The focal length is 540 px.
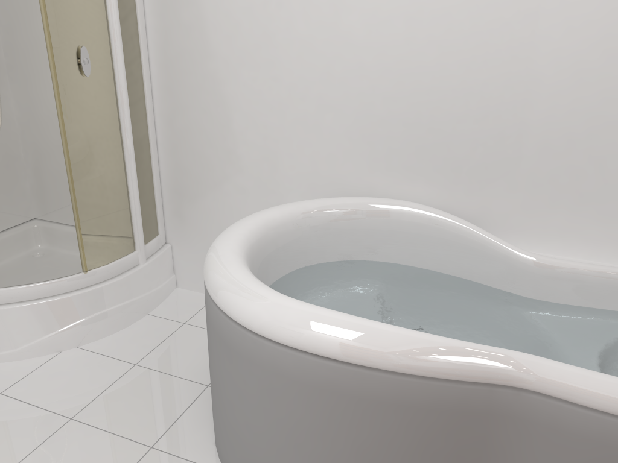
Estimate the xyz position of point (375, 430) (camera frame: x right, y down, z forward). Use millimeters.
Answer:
(154, 461, 1236)

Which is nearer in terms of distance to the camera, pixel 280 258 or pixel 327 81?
pixel 280 258

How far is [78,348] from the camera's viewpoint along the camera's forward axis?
2.21 meters

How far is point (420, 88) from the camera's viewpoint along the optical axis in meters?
1.92

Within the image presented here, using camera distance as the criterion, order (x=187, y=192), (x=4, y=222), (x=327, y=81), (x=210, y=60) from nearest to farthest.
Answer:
(x=327, y=81) → (x=210, y=60) → (x=187, y=192) → (x=4, y=222)

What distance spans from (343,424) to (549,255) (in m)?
1.12

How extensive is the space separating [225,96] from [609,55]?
1.40m

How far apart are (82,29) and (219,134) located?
0.65 m

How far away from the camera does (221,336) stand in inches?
55.3

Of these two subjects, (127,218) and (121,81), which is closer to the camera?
(121,81)

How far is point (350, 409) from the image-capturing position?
4.02 feet

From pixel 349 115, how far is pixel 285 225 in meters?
0.53

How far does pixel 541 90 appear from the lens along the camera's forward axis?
1.78 meters

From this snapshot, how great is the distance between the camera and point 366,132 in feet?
6.75

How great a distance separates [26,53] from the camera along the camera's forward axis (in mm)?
2545

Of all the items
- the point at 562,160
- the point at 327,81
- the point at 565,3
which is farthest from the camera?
the point at 327,81

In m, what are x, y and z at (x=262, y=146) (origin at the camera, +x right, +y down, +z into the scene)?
(-0.20, -0.36, 2.25)

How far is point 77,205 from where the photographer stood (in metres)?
2.08

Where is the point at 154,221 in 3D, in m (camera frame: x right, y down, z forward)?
(-0.72, -0.05, 2.50)

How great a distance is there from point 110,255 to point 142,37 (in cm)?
92

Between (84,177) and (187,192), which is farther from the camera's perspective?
(187,192)

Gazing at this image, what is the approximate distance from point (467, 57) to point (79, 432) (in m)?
1.81

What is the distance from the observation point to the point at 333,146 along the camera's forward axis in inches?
83.7
